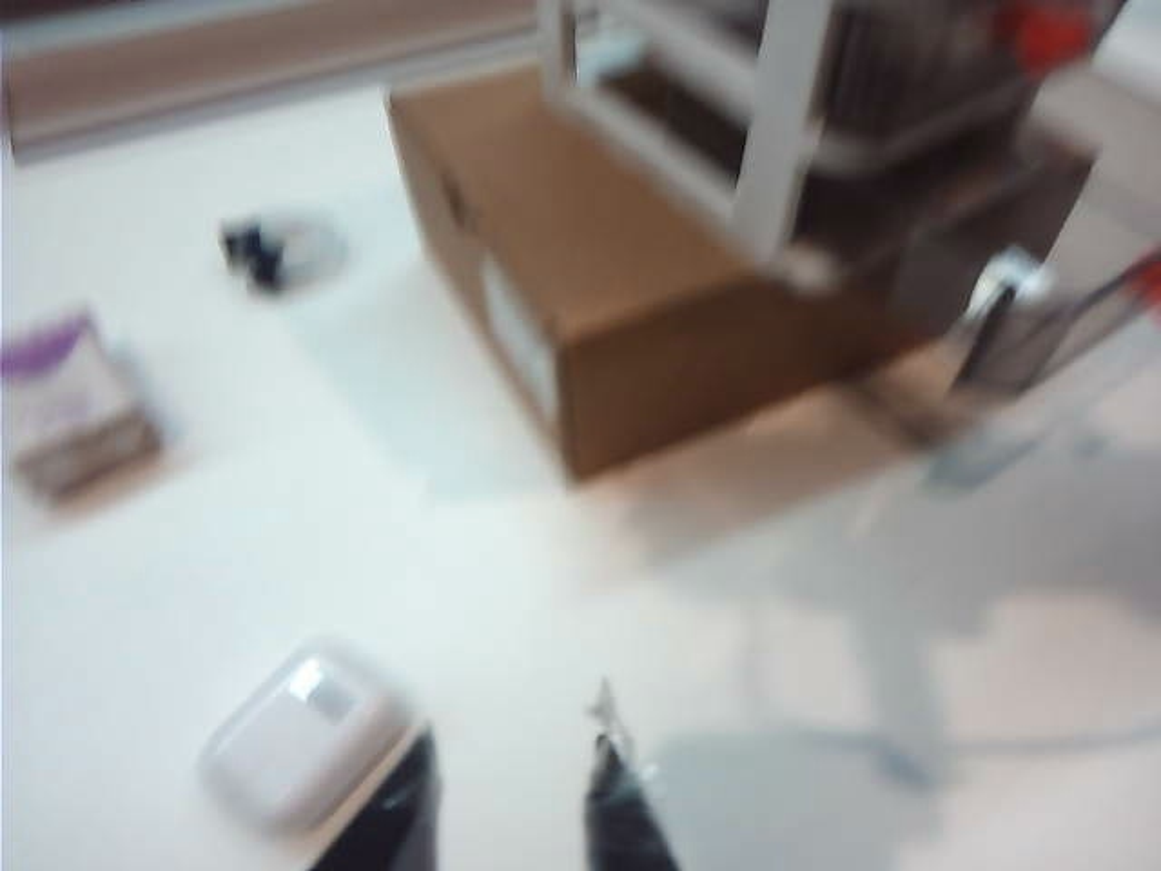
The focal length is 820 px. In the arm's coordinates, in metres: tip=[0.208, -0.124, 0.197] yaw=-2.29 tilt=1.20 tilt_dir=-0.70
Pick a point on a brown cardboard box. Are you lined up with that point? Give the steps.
Brown cardboard box: pixel (639, 334)
Where the gripper would land, going straight down: below the image
Error right in the image ≈ 0.018 m
Error up in the image ≈ 0.175 m
Image right, in the arm's axes = (cos(yaw), sin(yaw)) = (cos(-2.29), sin(-2.29)) = (-0.659, -0.752)
Image up, in the arm's axes = (-sin(yaw), cos(yaw)) = (0.752, -0.659)
Move = error right · image right + error up · image up = 0.018 · (-0.659, -0.752) + 0.175 · (0.752, -0.659) = (0.120, -0.129) m
Target = tip + move = (0.208, -0.124) + (0.120, -0.129) = (0.328, -0.253) m
Length of the move = √(0.120² + (-0.129)²) = 0.176 m
Lined up (within 0.02 m)? 0.176 ≥ 0.02, so no
